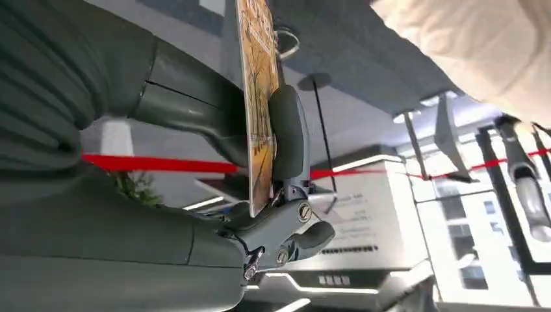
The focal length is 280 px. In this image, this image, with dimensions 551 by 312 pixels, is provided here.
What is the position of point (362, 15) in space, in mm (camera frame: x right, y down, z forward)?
(528, -873, 1711)

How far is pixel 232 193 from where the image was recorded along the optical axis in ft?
2.860

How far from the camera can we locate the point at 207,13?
146.8 cm

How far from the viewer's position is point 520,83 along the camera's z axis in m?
0.410

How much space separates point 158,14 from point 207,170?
90.5cm

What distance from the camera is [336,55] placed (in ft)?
6.912

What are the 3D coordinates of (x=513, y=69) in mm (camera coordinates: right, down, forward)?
(347, -128, 406)

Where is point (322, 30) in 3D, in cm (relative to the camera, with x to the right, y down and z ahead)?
(29.7, -81.2, 179.2)

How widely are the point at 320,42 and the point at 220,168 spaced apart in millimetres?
1267

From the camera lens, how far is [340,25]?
176.7 cm

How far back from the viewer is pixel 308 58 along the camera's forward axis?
6.863 ft

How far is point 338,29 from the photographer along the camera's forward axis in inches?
71.25

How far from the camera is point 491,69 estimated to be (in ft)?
1.377

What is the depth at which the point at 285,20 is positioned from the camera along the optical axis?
1643 millimetres
